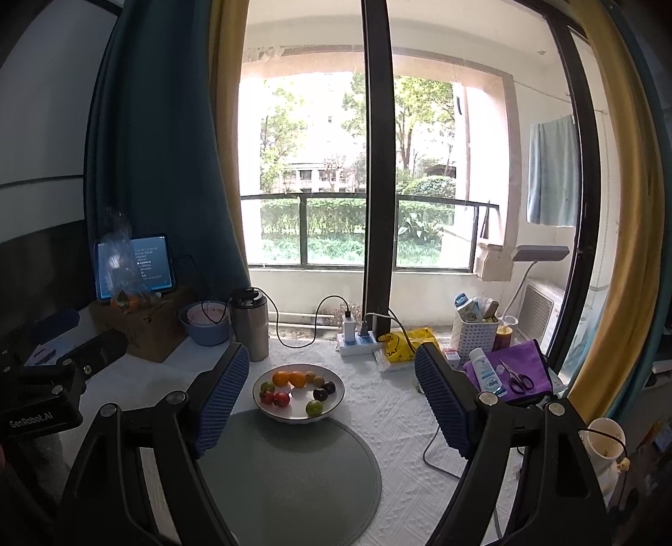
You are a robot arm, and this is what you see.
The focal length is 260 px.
Of the spot at (457, 470) and the spot at (403, 143), the camera is closer to the spot at (457, 470).
The depth of the spot at (234, 172) is 54.0 cm.
The camera sees the spot at (521, 255) at a depth of 42.1 cm.
As for the spot at (368, 354) and the spot at (421, 115), the farther away is the spot at (421, 115).
The estimated distance from the spot at (234, 172) to the spot at (403, 143) is 168.9 cm.
From where the picture was taken, the spot at (484, 121) is about 161.4 cm away.
Measured point to point, the spot at (421, 115) and the spot at (457, 470) are 216.4 cm apart.
